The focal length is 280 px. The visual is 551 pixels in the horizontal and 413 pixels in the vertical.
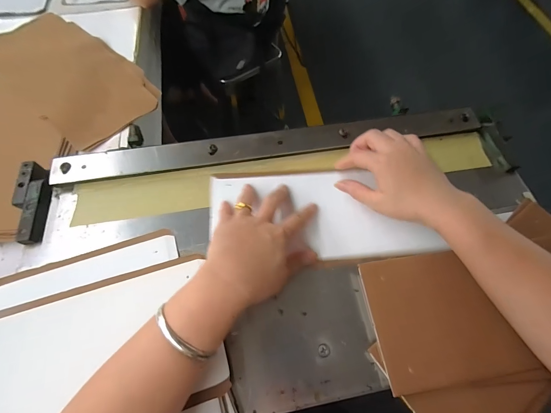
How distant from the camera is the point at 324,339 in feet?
0.951

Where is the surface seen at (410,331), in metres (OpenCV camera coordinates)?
(0.134, 0.125, 0.278)

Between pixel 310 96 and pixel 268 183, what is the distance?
1.431 m

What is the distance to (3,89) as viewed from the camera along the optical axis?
1.856 feet

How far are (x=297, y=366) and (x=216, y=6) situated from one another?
87.7 cm

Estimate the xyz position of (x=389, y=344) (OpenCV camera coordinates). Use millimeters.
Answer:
(112, 135, 274)

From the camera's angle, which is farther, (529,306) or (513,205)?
(513,205)

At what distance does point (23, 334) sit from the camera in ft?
1.068

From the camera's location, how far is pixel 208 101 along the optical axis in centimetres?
140.9

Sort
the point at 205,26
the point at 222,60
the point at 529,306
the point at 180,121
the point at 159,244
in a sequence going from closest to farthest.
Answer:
the point at 529,306 < the point at 159,244 < the point at 205,26 < the point at 222,60 < the point at 180,121

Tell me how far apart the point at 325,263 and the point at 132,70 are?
570mm

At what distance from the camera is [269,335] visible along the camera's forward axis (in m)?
0.290

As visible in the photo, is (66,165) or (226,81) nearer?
(66,165)

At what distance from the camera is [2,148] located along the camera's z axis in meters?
0.542

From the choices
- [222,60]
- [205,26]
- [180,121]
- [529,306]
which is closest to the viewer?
[529,306]

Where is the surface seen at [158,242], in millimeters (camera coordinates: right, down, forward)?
(-137, 43, 327)

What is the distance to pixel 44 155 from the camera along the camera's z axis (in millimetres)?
590

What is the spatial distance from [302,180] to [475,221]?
192 mm

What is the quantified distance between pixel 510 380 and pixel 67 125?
732 mm

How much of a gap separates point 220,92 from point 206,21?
263 millimetres

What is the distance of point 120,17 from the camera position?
0.737 m

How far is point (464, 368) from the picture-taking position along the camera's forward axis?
0.868ft

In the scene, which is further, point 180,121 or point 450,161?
point 180,121
